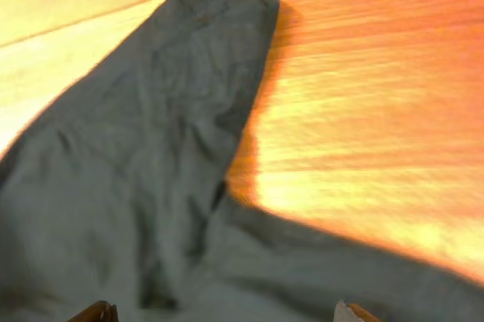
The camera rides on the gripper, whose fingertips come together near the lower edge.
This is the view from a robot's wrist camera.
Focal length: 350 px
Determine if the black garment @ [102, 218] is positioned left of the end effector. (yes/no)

Yes

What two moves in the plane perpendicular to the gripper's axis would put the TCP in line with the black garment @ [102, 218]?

Left by 136mm; down by 113mm

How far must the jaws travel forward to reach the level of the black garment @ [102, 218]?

259mm

